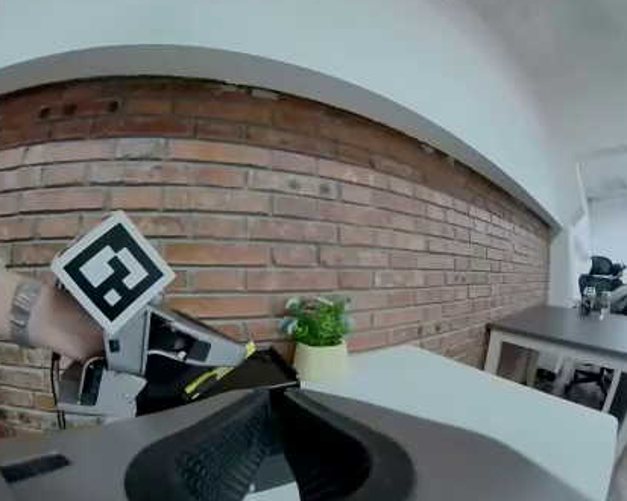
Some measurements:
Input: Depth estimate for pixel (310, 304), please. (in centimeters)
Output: 52.5 centimeters
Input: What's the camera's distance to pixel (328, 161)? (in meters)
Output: 0.629 meters
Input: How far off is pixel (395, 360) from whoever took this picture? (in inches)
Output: 23.8 inches
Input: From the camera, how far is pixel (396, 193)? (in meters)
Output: 0.745 meters
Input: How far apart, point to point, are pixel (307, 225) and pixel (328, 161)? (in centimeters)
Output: 19.7 centimeters
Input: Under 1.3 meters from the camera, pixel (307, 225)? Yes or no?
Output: yes
